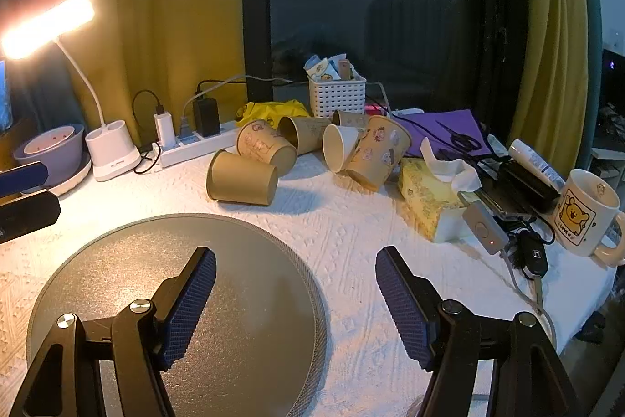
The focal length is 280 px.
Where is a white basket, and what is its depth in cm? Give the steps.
Location: (337, 96)
Endpoints: (309, 98), (364, 94)
Size in pixels = √((364 − 309)² + (98 − 94)²) = 55 px
Actual size ≈ 10.2 cm
Depth = focal length × actual size ÷ size in pixels = 280 × 10.2 ÷ 55 = 51.9 cm
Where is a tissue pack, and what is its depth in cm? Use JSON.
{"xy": [431, 197], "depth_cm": 29.1}
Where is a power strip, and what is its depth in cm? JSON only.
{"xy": [194, 146], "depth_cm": 48.4}
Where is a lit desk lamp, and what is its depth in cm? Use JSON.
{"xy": [112, 151], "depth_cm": 45.4}
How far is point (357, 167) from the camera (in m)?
0.347
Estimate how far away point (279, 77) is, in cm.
59.4
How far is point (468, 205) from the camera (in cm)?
25.5
